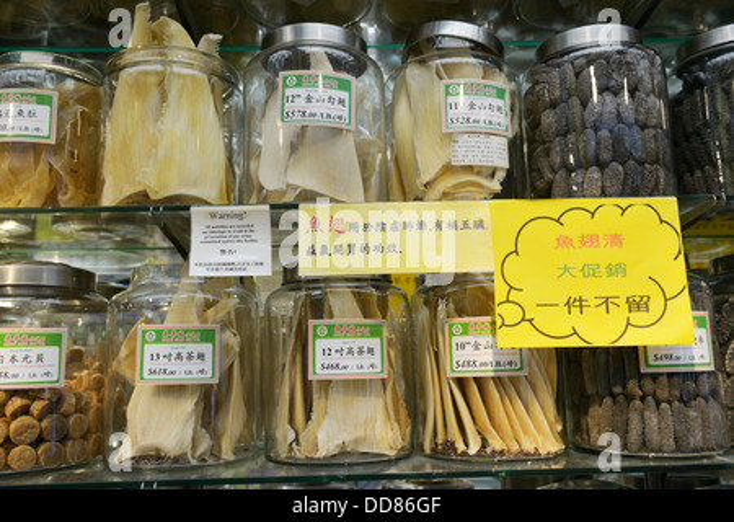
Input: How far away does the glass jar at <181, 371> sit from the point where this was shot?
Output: About 1.48 metres.
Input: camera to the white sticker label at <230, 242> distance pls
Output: About 1.50 metres.
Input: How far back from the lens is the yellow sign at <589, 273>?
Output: About 1.49 metres.
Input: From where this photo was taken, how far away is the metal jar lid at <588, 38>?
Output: About 1.63 metres.
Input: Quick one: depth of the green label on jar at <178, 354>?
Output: About 1.49 metres.
